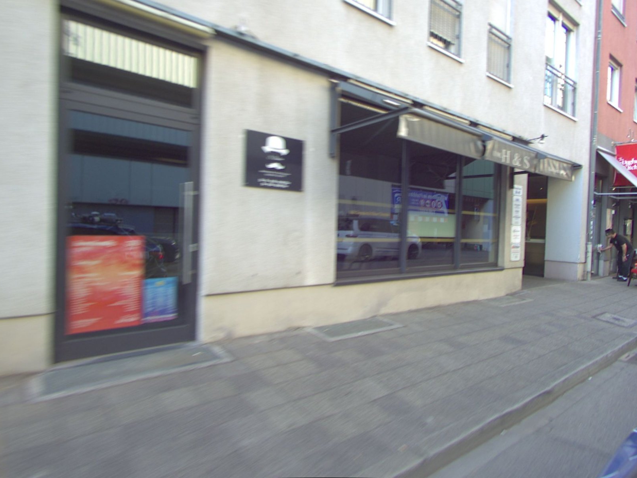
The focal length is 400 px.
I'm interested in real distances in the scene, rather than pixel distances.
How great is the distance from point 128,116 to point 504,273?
23.9 feet

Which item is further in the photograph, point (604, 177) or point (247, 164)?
point (604, 177)

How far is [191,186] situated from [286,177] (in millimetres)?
1145

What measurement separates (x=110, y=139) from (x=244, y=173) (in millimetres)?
7167

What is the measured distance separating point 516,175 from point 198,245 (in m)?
6.64

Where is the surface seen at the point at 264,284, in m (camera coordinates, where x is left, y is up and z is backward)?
(0.62, -0.50, -4.55)

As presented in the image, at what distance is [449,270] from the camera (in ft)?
22.2

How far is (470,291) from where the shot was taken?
23.7ft

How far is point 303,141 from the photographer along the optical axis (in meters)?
4.76

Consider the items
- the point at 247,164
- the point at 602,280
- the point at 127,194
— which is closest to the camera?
the point at 127,194

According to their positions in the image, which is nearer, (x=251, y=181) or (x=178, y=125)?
(x=178, y=125)

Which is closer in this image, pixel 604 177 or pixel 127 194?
pixel 127 194

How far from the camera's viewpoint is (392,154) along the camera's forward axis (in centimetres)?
1077

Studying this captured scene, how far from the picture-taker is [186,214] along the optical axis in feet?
13.6

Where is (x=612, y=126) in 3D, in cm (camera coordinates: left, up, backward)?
(-880, 322, -1156)

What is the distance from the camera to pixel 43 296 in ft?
10.9

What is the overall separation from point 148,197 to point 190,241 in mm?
582

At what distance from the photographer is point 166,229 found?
401 centimetres

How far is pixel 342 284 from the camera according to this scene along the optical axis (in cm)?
533

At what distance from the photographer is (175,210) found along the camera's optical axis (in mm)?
4022

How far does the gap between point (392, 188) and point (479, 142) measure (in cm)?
584

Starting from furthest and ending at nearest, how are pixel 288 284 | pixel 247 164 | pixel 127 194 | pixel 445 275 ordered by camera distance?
pixel 445 275, pixel 288 284, pixel 247 164, pixel 127 194

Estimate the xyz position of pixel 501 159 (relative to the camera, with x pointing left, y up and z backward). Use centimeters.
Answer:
(-252, 105, -536)
